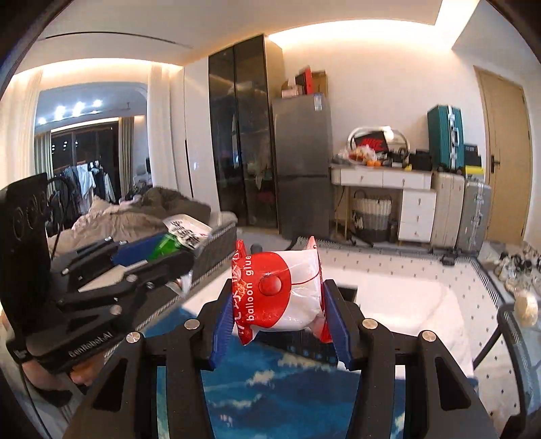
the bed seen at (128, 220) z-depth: 92 centimetres.
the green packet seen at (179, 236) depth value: 16 centimetres.
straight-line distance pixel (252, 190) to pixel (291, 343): 201 centimetres.
